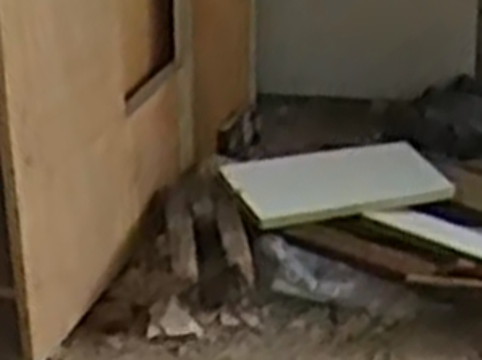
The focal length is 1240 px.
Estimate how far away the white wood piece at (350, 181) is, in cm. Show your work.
Endpoints: (240, 200), (443, 173)
Physical size ≈ 26.9 cm
Size in pixels = sqrt((443 - 240)^2 + (200 - 173)^2) = 205 px
Depth = focal length * physical size / size in pixels = 1240 * 26.9 / 205 = 162.7 cm
